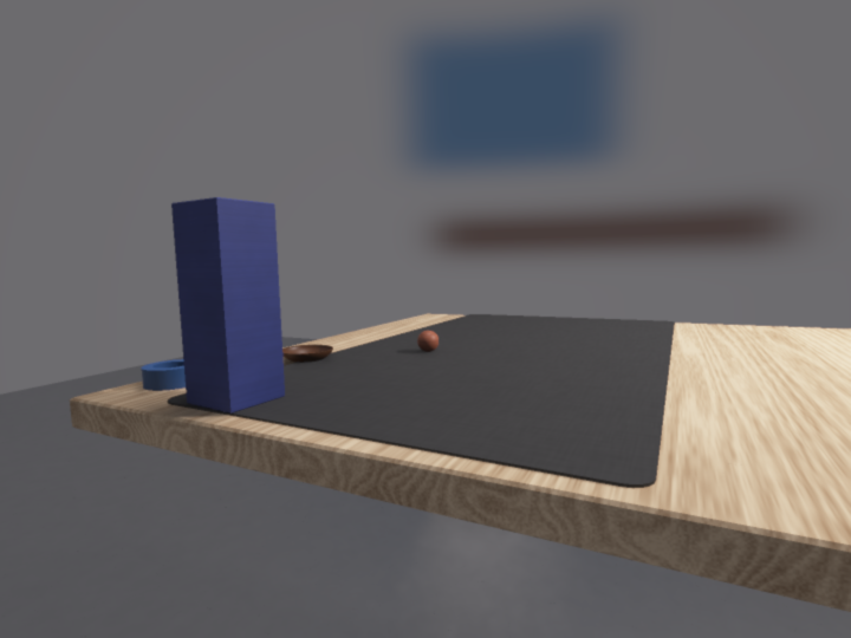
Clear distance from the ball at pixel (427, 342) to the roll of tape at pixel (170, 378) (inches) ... 9.6 inches
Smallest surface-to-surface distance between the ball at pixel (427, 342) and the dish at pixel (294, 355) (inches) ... 4.0 inches
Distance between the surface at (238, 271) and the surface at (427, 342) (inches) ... 10.7 inches
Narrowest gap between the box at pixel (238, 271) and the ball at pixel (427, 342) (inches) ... 8.5 inches
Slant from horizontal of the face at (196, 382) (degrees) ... 90°
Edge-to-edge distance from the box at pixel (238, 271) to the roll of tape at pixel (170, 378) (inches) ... 2.2 inches
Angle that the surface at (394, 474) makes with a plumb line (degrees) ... 0°
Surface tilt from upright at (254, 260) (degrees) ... 0°
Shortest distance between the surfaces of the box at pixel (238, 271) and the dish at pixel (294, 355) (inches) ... 4.1 inches
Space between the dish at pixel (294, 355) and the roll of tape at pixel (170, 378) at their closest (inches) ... 3.6 inches
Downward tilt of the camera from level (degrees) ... 7°
